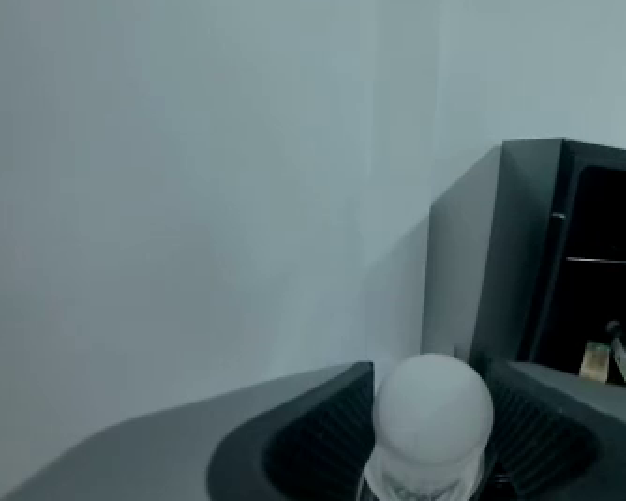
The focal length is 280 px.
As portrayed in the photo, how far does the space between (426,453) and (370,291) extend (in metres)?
0.71

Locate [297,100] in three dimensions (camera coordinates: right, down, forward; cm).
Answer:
(-2.9, -18.3, 33.7)

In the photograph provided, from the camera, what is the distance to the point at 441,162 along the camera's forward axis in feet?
2.06

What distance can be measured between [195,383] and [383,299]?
1.980ft

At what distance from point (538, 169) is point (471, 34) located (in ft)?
1.36

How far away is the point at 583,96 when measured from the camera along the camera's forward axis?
1.350 ft

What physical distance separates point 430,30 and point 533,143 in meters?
0.37

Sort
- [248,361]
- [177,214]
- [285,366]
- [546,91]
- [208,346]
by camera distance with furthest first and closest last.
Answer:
[546,91] > [285,366] > [248,361] > [208,346] > [177,214]

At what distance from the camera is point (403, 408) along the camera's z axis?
84mm

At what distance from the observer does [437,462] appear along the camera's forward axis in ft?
0.23

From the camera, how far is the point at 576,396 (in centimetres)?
4.5

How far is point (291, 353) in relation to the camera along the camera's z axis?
1.337 feet

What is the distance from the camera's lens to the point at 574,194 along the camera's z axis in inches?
10.46

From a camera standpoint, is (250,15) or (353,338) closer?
(250,15)

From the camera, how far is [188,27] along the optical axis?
18.0 cm

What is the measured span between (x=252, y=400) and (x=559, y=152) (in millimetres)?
414

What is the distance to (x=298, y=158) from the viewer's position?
368 mm

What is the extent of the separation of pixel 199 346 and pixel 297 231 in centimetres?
19.4

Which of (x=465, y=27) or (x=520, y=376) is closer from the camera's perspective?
(x=520, y=376)

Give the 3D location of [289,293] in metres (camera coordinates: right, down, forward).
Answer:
(-0.032, 0.057, 0.391)

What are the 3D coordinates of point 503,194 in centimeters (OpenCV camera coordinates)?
(42.5, -12.9, 53.6)

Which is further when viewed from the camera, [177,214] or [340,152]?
[340,152]

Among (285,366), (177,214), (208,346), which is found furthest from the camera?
(285,366)
